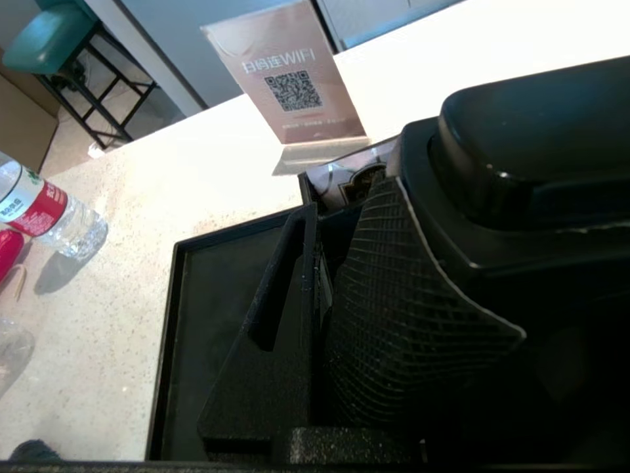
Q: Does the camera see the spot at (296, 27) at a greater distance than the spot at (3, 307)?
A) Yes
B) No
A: B
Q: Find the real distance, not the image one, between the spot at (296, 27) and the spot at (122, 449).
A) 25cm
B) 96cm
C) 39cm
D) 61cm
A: C
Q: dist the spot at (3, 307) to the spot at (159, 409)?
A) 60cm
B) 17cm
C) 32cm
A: C
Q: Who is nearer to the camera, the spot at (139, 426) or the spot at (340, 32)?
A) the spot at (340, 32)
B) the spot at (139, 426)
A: B
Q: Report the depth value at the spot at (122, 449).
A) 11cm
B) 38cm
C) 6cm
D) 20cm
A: B
